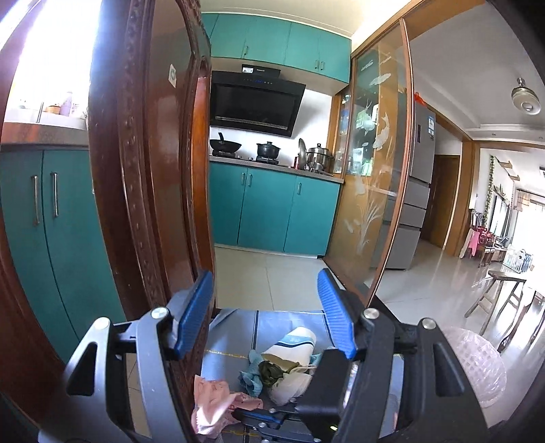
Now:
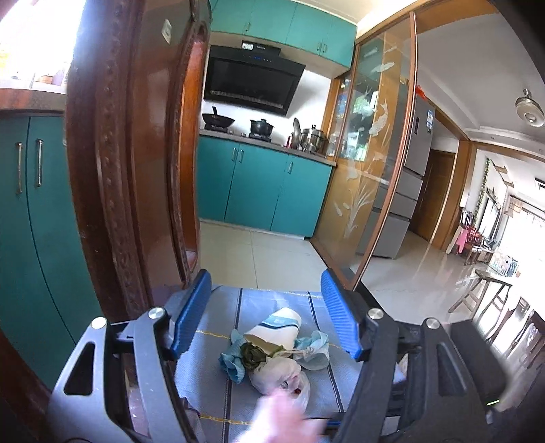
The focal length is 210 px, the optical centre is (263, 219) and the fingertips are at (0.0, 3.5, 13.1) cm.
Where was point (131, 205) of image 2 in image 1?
[153, 230]
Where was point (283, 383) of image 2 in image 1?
[299, 396]
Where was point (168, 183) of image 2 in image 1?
[184, 208]
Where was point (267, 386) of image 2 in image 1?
[284, 400]
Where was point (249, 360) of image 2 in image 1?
[268, 376]
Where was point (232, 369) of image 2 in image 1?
[250, 385]
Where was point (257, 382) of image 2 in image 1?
[275, 397]
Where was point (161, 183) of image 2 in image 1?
[178, 208]
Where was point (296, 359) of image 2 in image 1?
[312, 373]
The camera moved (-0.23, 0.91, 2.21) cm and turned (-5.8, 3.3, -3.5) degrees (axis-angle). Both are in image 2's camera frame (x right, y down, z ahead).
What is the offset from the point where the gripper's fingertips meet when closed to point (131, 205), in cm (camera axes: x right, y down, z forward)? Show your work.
Same point in image 1: (153, 230)
Lens distortion: too large to triangulate
Estimated depth ~ 13.1 cm
Right of the camera ~ -9.7 cm
Down from the camera ~ -1.0 cm
From the fingertips = (right, down, depth) - fingertips = (-9.7, -1.0, 13.1) - (0.0, 3.5, 13.1) = (-9.7, -4.5, 0.0) cm
Would closing now pinch that exact spot? no
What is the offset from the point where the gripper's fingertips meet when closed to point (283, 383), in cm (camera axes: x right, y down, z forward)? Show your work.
Same point in image 1: (299, 396)
Lens distortion: too large to triangulate
Estimated depth ~ 20.3 cm
Right of the camera ~ 2.4 cm
Down from the camera ~ 20.5 cm
From the fingertips = (right, down, depth) - fingertips = (2.4, 20.5, 20.3) - (0.0, 3.5, 13.1) = (2.4, 17.0, 7.2) cm
Would closing now pinch that exact spot? no
